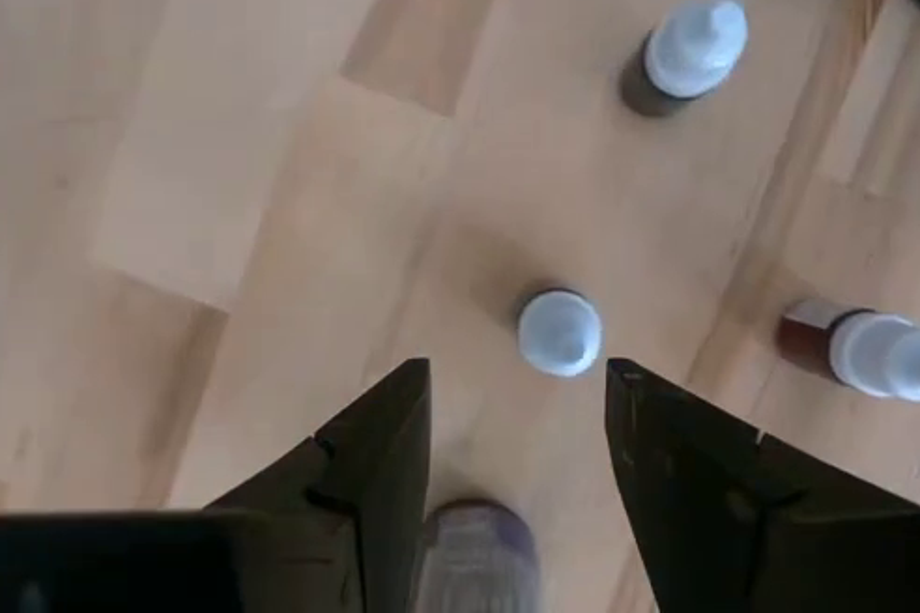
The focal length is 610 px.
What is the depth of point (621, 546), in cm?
16.4
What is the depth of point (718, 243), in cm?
15.7
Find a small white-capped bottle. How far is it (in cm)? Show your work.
Pixel: (683, 62)
Edges: (659, 30), (716, 87)
Size in pixels = √((716 − 659)² + (87 − 30)²) = 81 px
Physical size ≈ 1.7 cm
Distance = focal length × physical size ÷ size in pixels = 610 × 1.7 ÷ 81 = 12.8 cm
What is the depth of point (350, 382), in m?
0.16
